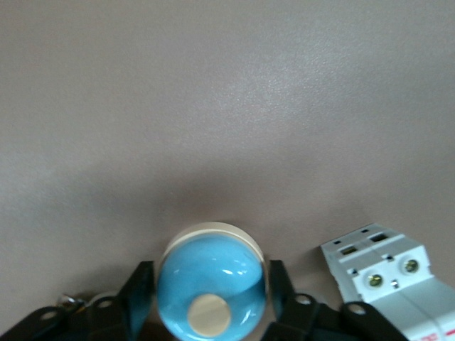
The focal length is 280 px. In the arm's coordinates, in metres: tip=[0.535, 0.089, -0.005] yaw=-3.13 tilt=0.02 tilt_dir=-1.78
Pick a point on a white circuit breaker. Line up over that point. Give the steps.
White circuit breaker: pixel (379, 266)
Where the gripper would land: (210, 271)
Error right in the picture ~ 0.080 m
Error up in the picture ~ 0.019 m
Picture right, in the arm's axes = (cos(yaw), sin(yaw)) = (cos(-3.13), sin(-3.13)) = (-1.000, -0.012)
Picture up, in the arm's axes = (-sin(yaw), cos(yaw)) = (0.012, -1.000)
Move = error right * picture right + error up * picture up = 0.080 * (-1.000, -0.012) + 0.019 * (0.012, -1.000) = (-0.080, -0.020) m
Target = tip + move = (0.535, 0.089) + (-0.080, -0.020) = (0.455, 0.069) m
Distance to move = sqrt((-0.080)**2 + (-0.020)**2) = 0.082 m
Already lined up (within 0.02 m)? 0.082 >= 0.02, so no
